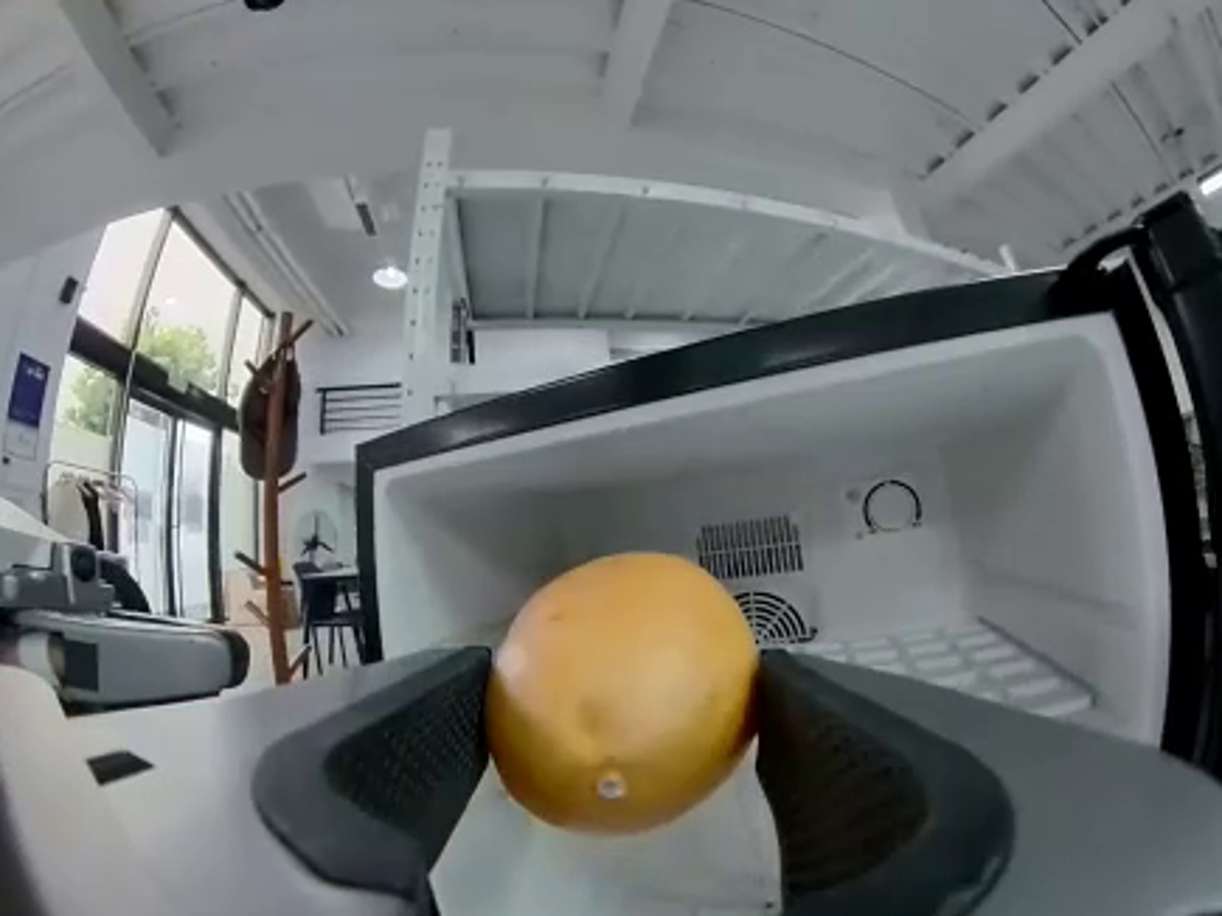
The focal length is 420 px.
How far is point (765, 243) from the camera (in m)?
1.016
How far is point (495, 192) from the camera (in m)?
0.737
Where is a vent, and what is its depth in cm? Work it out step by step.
Location: (728, 549)
Edges: (697, 554), (797, 543)
Size in pixels = sqrt((797 - 697)^2 + (554 - 543)^2) = 101 px
Real size ≈ 8.6 cm
Depth = focal length * real size / size in pixels = 420 * 8.6 / 101 = 35.8 cm
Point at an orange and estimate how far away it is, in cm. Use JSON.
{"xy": [616, 712], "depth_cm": 7.4}
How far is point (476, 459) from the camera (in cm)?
21.1
